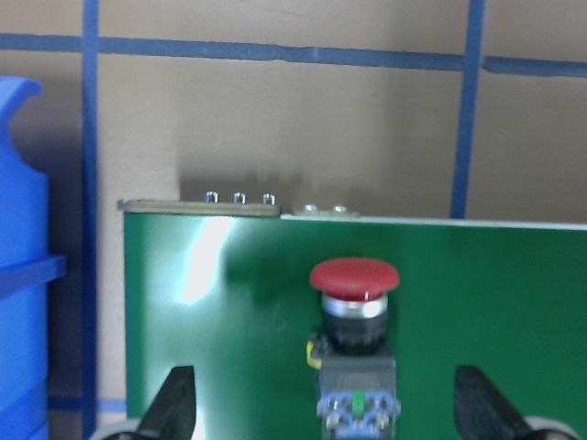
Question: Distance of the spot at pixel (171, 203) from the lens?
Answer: Approx. 20.8 cm.

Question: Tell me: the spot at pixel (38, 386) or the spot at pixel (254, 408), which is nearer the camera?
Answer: The spot at pixel (254, 408).

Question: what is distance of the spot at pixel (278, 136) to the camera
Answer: Approx. 27.3 cm.

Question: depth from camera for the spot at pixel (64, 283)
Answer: Approx. 28.3 cm.

